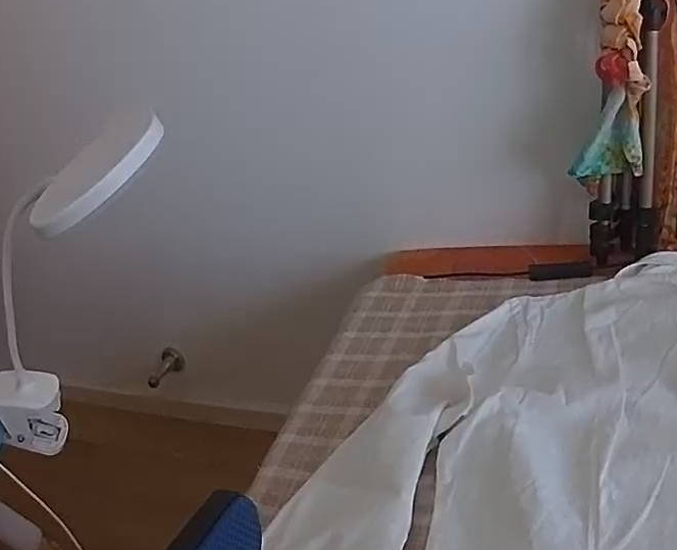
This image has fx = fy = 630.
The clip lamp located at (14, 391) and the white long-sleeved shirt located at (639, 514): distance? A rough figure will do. The distance is about 54 cm.
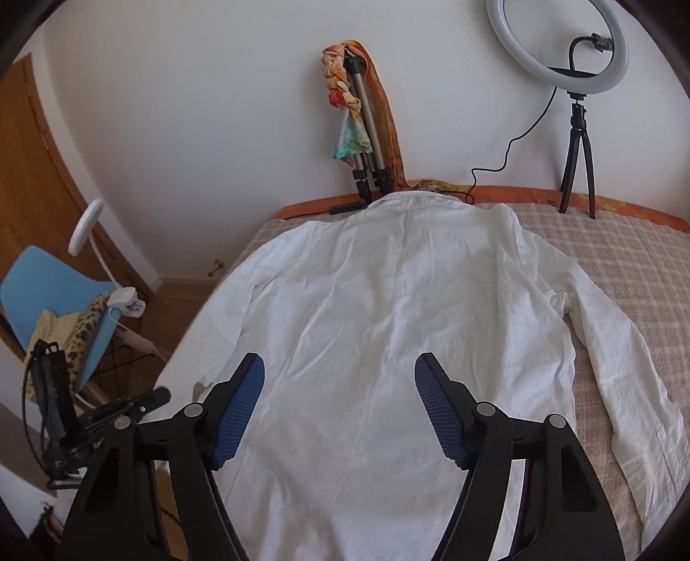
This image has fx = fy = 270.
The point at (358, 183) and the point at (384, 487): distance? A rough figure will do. The distance is about 50 cm.
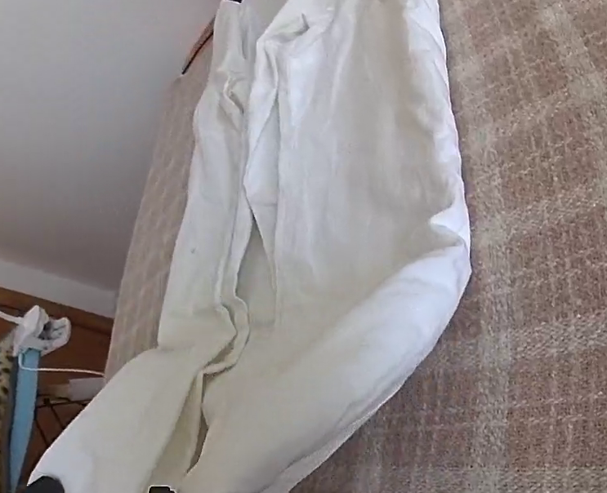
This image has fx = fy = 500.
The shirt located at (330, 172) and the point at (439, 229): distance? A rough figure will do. The distance is about 8 cm.
